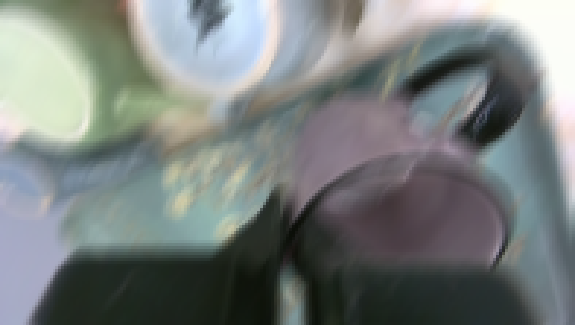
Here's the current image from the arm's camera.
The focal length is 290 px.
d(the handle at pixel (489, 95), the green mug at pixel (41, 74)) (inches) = 8.2
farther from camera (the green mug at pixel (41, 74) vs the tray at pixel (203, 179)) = tray
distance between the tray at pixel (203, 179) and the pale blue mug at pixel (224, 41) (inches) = 6.3
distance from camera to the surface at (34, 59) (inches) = 5.9
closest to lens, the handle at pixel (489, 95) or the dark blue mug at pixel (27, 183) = handle
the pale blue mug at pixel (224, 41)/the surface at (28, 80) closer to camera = pale blue mug at pixel (224, 41)
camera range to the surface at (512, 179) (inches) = 8.1
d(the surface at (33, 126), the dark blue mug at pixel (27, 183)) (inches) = 1.9
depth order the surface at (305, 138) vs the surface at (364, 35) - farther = surface at (364, 35)
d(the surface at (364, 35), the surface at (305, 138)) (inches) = 4.1
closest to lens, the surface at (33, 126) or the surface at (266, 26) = surface at (266, 26)
